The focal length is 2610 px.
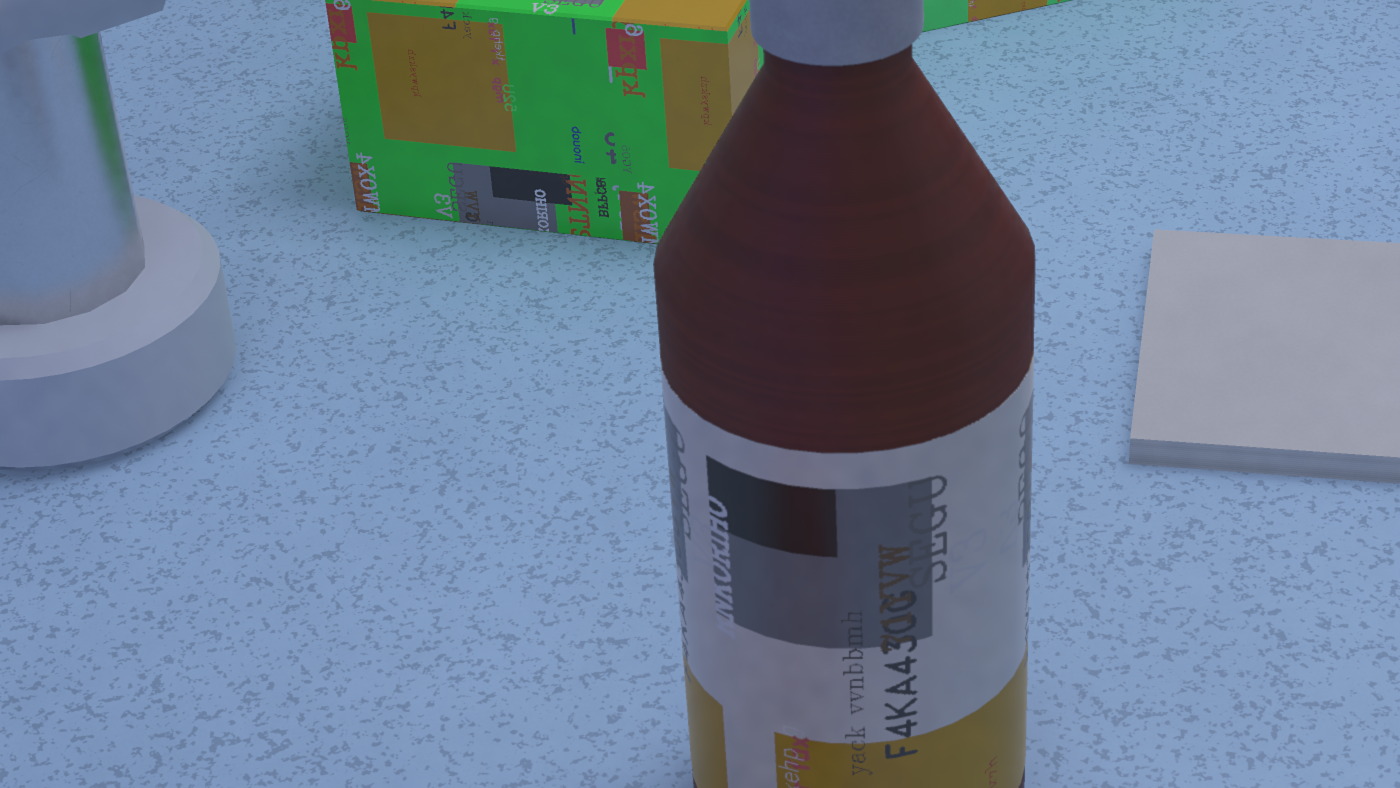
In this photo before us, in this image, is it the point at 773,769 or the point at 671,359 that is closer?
the point at 671,359

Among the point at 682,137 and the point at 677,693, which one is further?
the point at 682,137

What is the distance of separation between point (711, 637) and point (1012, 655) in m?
0.06

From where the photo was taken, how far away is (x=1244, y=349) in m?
0.67

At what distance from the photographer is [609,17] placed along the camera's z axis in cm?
71.0

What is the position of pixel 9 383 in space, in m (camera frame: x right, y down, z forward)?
(-0.173, -0.003, 0.653)

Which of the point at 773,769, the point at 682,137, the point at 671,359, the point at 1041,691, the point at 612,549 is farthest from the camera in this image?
the point at 682,137

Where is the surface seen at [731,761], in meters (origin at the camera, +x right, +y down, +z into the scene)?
(0.006, 0.073, 0.518)

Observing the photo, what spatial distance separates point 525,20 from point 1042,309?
162 mm

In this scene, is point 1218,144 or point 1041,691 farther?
point 1218,144

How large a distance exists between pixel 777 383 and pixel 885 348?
0.02 metres

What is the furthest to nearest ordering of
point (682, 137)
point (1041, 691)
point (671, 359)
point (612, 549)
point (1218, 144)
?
point (1218, 144)
point (682, 137)
point (612, 549)
point (1041, 691)
point (671, 359)

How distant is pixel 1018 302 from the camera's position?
0.46 meters

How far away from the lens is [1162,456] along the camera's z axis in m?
0.65

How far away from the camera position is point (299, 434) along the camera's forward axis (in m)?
0.68

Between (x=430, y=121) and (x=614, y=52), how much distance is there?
6.4 centimetres

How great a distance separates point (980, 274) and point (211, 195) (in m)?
0.39

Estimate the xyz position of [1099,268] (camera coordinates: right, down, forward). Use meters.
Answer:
(0.111, -0.035, 0.725)

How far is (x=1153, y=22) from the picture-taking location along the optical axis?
845 millimetres

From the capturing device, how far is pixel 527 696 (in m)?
0.59

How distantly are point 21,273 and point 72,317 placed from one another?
18 millimetres

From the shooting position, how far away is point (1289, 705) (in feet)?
1.88

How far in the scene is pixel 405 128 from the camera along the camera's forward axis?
751mm
